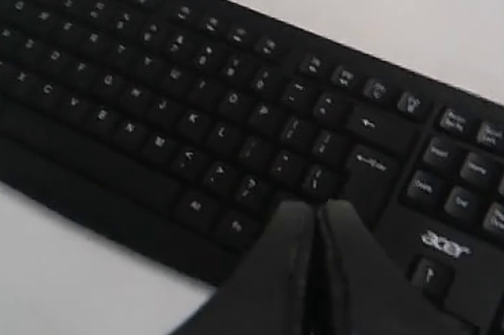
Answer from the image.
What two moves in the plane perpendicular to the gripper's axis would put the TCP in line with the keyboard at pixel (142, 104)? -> Left 8.9 cm, down 5.7 cm
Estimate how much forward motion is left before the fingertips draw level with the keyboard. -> 24.3 cm
